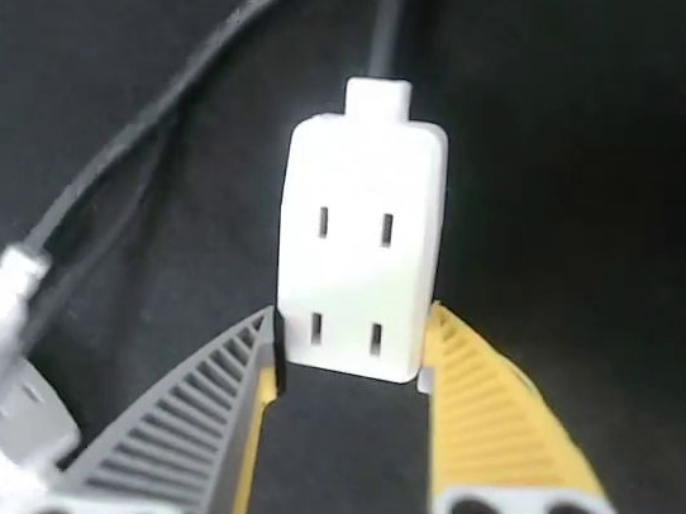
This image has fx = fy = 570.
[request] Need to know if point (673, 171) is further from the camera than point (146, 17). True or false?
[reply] false
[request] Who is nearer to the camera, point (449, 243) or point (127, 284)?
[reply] point (449, 243)
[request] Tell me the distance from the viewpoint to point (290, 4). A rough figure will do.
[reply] about 5 in
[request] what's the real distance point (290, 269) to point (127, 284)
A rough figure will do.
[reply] about 2 in
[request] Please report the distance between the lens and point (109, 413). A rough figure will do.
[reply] about 6 in
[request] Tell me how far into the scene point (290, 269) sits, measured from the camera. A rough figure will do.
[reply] about 5 in
